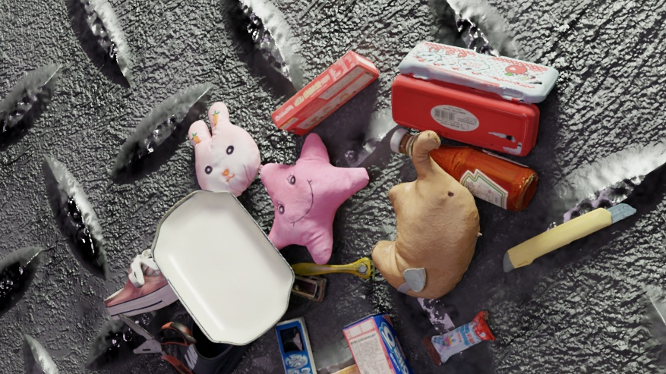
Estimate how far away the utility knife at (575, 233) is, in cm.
89.2
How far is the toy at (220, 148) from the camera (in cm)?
110.8
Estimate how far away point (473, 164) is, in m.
0.90
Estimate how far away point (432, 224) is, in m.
0.88
